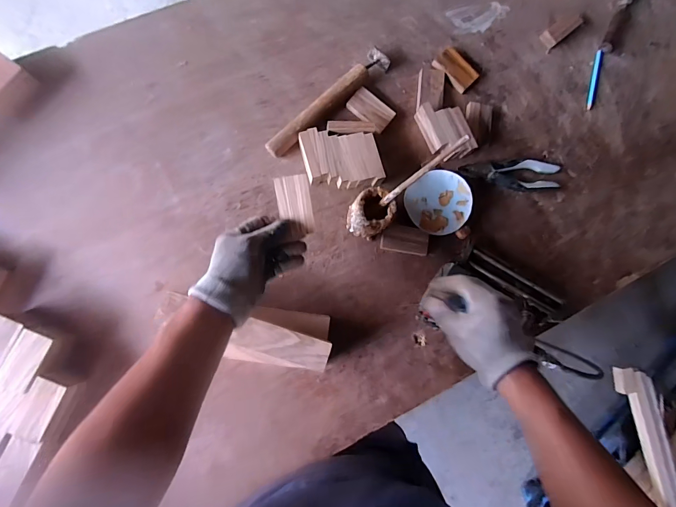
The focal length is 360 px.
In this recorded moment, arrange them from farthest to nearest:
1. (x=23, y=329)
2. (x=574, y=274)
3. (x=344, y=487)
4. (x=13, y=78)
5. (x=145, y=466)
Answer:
(x=574, y=274)
(x=13, y=78)
(x=23, y=329)
(x=344, y=487)
(x=145, y=466)

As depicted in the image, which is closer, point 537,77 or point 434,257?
point 434,257

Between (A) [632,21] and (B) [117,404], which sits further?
(A) [632,21]

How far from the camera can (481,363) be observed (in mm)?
426

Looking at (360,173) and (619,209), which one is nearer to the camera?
(360,173)

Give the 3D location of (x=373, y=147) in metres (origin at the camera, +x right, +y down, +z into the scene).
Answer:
(0.061, -0.182, 0.622)

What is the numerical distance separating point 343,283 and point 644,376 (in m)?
1.151

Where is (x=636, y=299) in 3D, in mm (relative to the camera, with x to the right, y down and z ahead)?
(1242, 192, 1517)

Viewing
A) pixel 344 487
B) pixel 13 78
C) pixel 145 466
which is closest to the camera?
pixel 145 466

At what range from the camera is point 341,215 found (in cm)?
64.6

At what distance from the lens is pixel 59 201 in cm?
59.0

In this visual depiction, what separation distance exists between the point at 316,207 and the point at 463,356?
344mm

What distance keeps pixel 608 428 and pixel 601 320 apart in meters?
0.524

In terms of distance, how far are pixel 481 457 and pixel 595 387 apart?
1.893 ft

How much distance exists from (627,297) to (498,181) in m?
1.343

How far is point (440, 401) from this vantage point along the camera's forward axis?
1394 mm

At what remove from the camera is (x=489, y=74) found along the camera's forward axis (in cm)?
70.4

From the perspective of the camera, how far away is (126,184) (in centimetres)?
60.4

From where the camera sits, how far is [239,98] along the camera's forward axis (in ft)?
2.105

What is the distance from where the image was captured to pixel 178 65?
62.7 centimetres

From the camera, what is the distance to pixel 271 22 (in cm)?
64.7

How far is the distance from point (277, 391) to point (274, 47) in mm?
600

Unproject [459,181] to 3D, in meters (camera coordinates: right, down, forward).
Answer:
(0.214, -0.127, 0.642)
